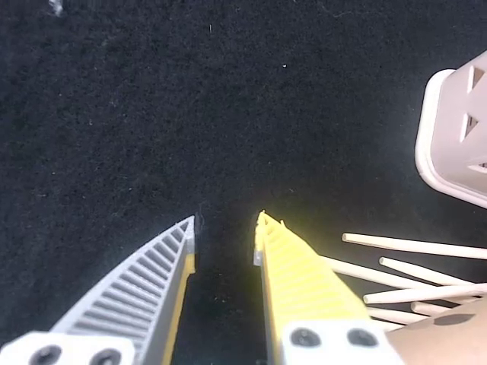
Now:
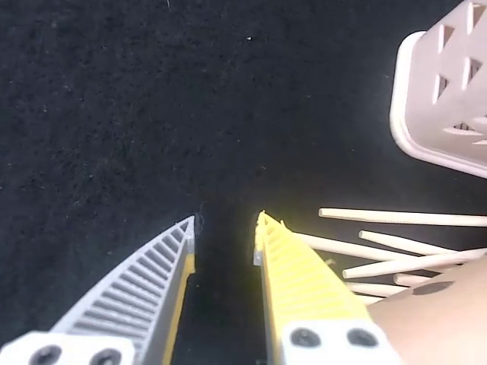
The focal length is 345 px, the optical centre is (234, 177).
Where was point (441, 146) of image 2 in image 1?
[464, 181]
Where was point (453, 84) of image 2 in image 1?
[482, 125]
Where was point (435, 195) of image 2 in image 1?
[455, 227]
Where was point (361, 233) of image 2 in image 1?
[382, 259]
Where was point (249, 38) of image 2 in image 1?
[284, 65]
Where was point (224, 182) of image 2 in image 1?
[253, 202]
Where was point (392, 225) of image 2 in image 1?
[412, 254]
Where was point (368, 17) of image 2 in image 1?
[398, 51]
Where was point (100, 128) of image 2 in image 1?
[140, 144]
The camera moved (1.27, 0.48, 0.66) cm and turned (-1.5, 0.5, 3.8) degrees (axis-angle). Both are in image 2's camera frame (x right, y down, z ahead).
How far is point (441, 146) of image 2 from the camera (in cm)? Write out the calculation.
Same point in image 1: (464, 181)
Lens distortion: small
With the camera's turn undone = (464, 181) rotated by (1.5, -0.5, -3.8) degrees = (459, 157)
Parallax in x = 459 - 441 = 18 px
Pixels from centre = 459 - 234 = 225 px
Depth = (focal length * move right - pixels from centre * move ahead) / parallax = (345 * 1.27 - 225 * 0.66) / 18 = (438.15 - 148.5) / 18 = 289.65 / 18 = 16.1 cm
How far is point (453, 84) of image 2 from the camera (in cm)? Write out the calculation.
Same point in image 1: (482, 125)
Lens distortion: small
With the camera's turn undone = (482, 125) rotated by (1.5, -0.5, -3.8) degrees = (474, 100)
Parallax in x = 474 - 453 = 21 px
Pixels from centre = 474 - 234 = 240 px
Depth = (focal length * move right - pixels from centre * move ahead) / parallax = (345 * 1.27 - 240 * 0.66) / 21 = (438.15 - 158.4) / 21 = 279.75 / 21 = 13.3 cm
